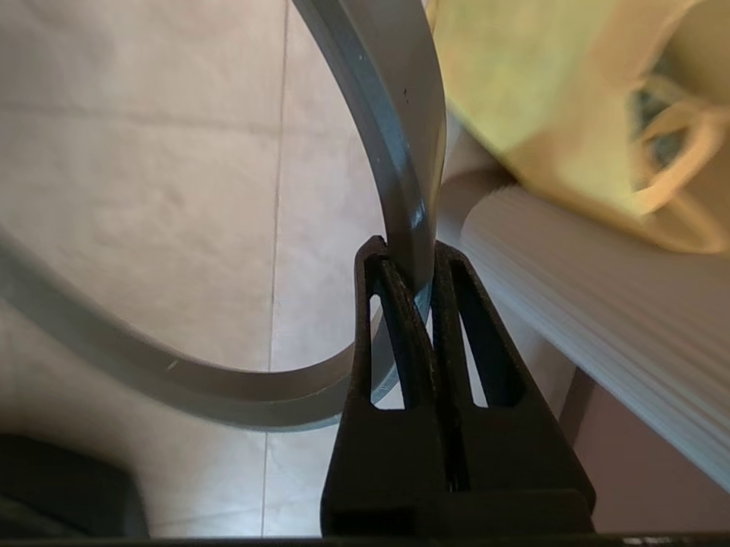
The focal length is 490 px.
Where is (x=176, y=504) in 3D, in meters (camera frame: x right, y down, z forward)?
(-0.285, 0.350, 0.745)

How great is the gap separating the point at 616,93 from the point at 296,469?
2.299ft

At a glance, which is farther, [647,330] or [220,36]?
[220,36]

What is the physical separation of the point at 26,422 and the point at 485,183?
0.643m

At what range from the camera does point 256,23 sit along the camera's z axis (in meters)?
0.515

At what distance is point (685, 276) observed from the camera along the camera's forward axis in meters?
0.347

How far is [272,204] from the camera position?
0.600 meters

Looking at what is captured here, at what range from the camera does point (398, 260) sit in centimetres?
12.5

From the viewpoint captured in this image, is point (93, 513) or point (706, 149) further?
point (93, 513)

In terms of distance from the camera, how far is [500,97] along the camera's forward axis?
0.470 meters

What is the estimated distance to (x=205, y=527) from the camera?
78.2cm

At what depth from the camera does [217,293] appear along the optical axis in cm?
62.6

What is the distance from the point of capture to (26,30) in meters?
0.467

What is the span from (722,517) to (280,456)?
1.985 ft

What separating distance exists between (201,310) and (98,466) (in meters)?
0.261

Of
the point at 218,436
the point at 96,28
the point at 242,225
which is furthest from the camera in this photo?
the point at 218,436

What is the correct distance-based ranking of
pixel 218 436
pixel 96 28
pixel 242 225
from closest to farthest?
pixel 96 28 → pixel 242 225 → pixel 218 436

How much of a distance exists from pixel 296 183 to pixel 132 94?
194mm

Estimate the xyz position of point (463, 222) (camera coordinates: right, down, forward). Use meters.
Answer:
(0.116, -0.060, 0.572)

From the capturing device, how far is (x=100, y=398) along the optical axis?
638mm

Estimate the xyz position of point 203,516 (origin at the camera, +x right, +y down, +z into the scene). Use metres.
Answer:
(-0.253, 0.383, 0.770)

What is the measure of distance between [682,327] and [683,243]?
0.078 meters

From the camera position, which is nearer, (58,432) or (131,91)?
(131,91)
